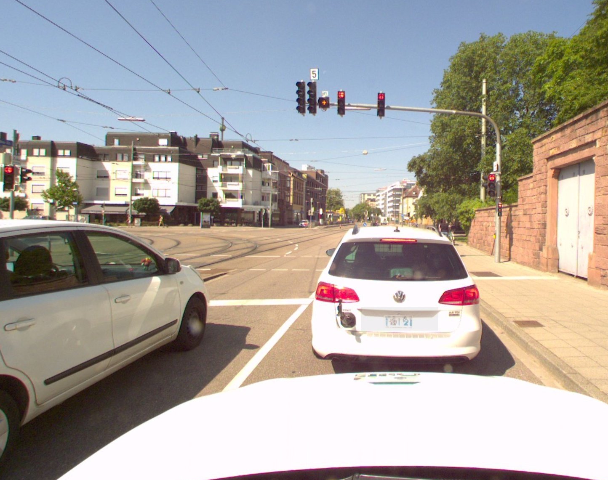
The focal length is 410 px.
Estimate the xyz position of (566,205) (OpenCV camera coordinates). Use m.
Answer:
(7.00, -0.89, 9.77)

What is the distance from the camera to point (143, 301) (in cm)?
422

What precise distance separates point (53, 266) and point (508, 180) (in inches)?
802

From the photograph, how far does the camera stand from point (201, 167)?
75326 mm

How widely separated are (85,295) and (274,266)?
10.1 metres

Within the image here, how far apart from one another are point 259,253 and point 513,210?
11.2 m

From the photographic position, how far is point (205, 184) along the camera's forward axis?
7536 cm

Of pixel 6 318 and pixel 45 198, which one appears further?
pixel 45 198

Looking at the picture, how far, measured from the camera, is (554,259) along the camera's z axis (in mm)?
10243

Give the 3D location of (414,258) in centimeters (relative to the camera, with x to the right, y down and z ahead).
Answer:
(104, 17, 371)

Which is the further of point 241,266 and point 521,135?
point 521,135

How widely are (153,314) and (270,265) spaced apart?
9.55 m

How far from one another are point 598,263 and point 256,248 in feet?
57.8

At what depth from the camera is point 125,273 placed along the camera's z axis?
4109 millimetres

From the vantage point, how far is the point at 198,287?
17.4 feet

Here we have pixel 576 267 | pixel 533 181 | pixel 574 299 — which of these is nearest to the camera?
pixel 574 299

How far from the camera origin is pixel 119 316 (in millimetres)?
3863

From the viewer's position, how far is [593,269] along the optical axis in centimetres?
788

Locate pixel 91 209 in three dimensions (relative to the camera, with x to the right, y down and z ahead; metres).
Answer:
(-31.64, -4.91, 70.05)

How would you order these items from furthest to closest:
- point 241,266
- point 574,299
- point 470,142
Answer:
point 470,142, point 241,266, point 574,299

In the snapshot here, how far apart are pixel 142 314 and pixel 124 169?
72.6 metres

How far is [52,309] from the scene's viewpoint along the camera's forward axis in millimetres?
3212
